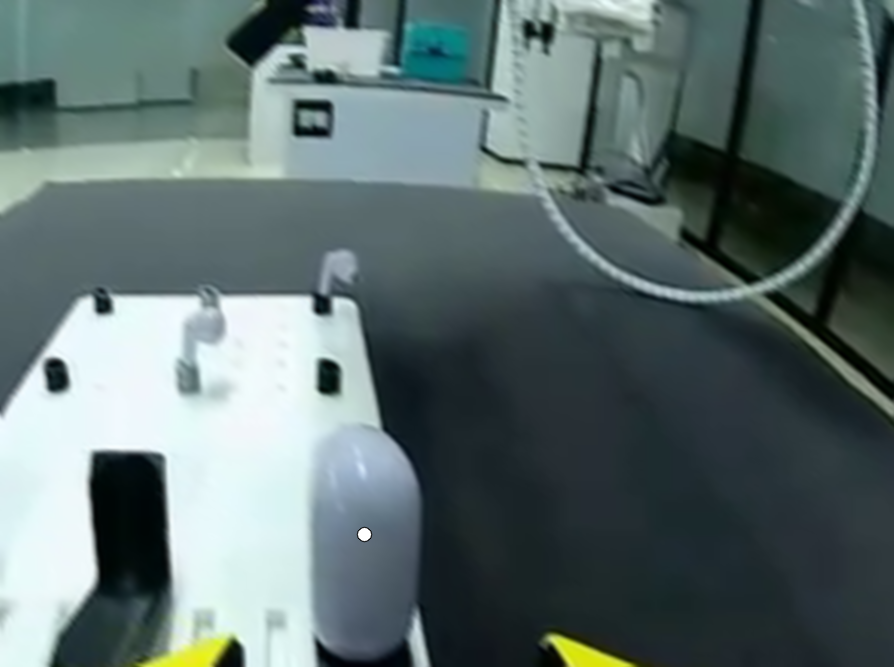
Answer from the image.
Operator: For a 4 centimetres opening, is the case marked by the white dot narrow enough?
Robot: Yes.
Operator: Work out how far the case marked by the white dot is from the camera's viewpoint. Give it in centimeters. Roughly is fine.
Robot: Looks like 12 centimetres.
